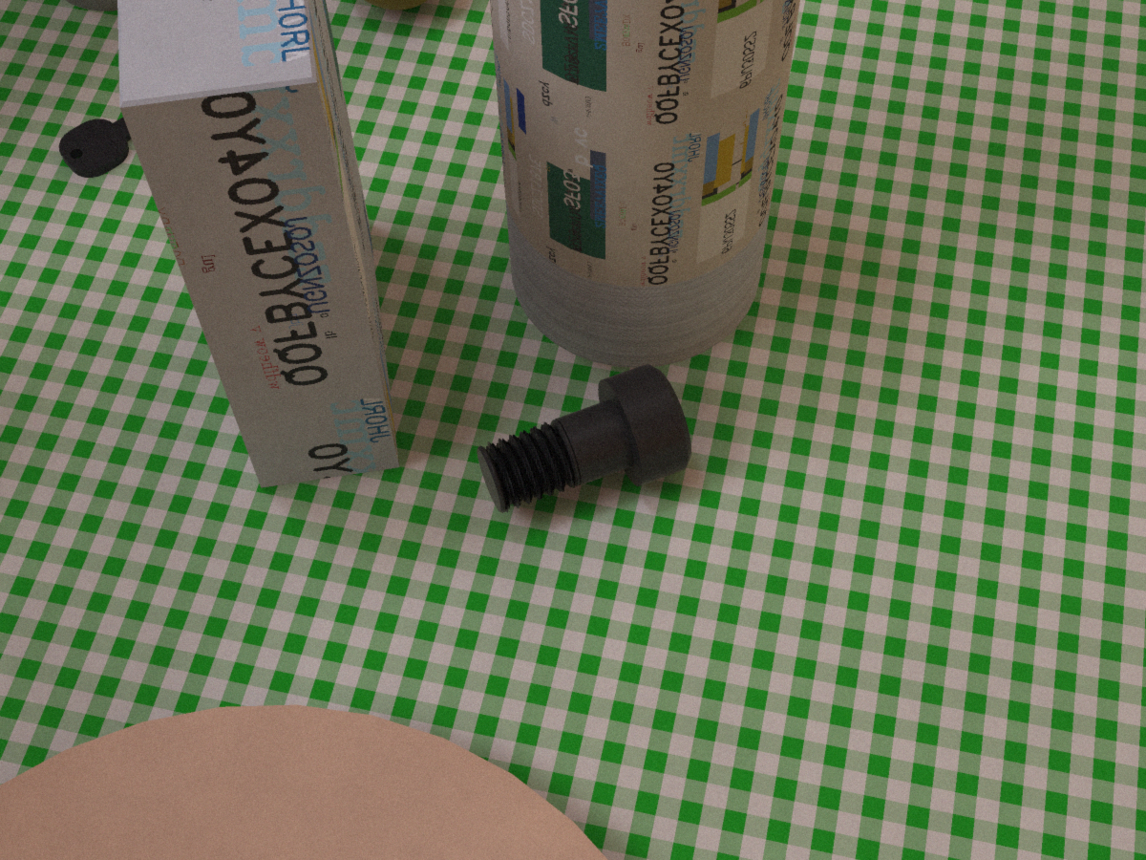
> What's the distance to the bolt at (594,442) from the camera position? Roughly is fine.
0.43 m
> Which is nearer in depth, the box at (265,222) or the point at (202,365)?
the box at (265,222)
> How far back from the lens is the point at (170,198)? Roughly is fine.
0.34 m
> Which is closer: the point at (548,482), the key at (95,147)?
the point at (548,482)
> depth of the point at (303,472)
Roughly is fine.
0.45 m
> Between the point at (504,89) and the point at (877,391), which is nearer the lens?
the point at (504,89)
